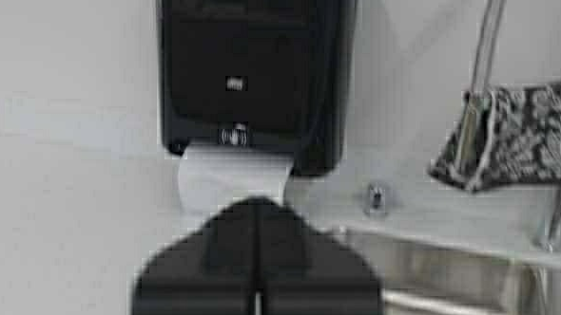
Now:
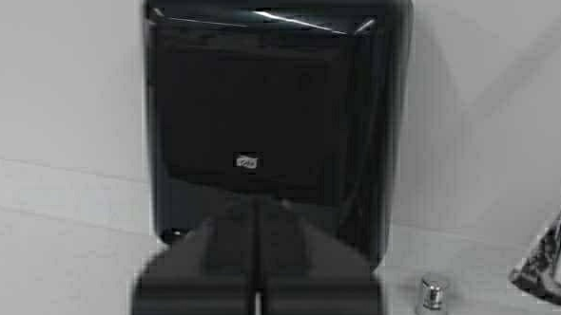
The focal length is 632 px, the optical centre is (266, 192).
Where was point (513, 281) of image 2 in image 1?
[430, 173]
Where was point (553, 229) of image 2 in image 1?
[455, 132]
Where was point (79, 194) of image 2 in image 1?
[94, 126]
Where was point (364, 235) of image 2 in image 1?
[322, 144]
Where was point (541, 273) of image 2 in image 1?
[448, 166]
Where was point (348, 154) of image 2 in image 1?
[309, 78]
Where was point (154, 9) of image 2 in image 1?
out of view
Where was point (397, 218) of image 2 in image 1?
[351, 140]
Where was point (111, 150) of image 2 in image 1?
[123, 88]
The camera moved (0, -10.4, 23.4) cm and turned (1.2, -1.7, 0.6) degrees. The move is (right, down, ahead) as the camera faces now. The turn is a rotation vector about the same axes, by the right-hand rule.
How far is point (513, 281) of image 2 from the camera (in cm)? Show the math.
In image 1: (430, 173)
Lens distortion: small
With the camera's turn undone = (430, 173) rotated by (-1.2, 1.7, -0.6) degrees = (450, 184)
Parallax in y = 184 - 281 = -97 px
Pixels from centre = 184 - 192 = -8 px
Depth = (focal length * move down - pixels from centre * move ahead) / parallax = (632 * (-10.4) - (-8) * 23.4) / (-97) = (-6572.8 - (-187.2)) / (-97) = -6385.6 / (-97) = 65.8 cm
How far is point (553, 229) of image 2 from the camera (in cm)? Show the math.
In image 1: (455, 132)
Lens distortion: small
With the camera's turn undone = (455, 132) rotated by (-1.2, 1.7, -0.6) degrees = (475, 143)
Parallax in y = 143 - 229 = -86 px
Pixels from centre = 143 - 192 = -49 px
Depth = (focal length * move down - pixels from centre * move ahead) / parallax = (632 * (-10.4) - (-49) * 23.4) / (-86) = (-6572.8 - (-1146.6)) / (-86) = -5426.2 / (-86) = 63.1 cm
